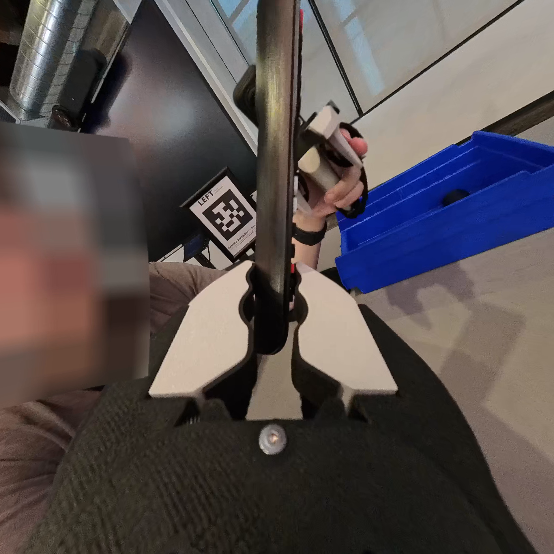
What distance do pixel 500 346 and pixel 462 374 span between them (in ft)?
0.166

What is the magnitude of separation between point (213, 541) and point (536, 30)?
3.203 metres

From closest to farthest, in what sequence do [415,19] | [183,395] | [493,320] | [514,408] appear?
[183,395] < [514,408] < [493,320] < [415,19]

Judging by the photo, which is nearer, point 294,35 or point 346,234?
point 294,35

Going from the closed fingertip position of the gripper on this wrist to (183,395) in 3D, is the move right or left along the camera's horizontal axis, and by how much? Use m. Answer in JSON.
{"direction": "left", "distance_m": 0.024}

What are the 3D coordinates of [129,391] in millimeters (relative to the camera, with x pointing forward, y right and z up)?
(64, -40, -31)

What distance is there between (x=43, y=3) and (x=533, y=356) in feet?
10.860

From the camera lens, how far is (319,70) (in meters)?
2.225

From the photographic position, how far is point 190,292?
0.462m

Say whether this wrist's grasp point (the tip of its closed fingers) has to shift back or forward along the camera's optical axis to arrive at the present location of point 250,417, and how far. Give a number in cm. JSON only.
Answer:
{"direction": "forward", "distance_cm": 23.6}

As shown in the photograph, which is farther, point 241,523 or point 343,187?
point 343,187

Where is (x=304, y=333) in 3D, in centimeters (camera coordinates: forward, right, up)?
(8.1, 1.0, -2.0)

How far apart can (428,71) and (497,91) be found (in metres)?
0.593

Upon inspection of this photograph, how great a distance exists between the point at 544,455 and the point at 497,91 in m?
2.984

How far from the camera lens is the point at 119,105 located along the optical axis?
1375mm

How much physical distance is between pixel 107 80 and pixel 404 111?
2.377 meters

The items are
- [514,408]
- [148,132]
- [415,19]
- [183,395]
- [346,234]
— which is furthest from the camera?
[415,19]

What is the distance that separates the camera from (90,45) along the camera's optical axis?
2431 millimetres

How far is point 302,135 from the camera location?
0.235 metres

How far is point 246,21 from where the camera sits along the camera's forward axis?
7.048 feet

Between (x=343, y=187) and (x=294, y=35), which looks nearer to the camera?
(x=294, y=35)

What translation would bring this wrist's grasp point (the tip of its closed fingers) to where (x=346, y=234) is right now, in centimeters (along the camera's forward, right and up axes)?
(40.1, 16.4, 9.3)

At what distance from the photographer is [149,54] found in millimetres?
1185

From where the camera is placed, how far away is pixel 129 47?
46.72 inches

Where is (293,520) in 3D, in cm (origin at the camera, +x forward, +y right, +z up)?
(4.0, 0.3, -4.2)

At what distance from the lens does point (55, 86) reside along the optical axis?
2.243 metres

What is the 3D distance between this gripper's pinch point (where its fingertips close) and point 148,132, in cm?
174.7
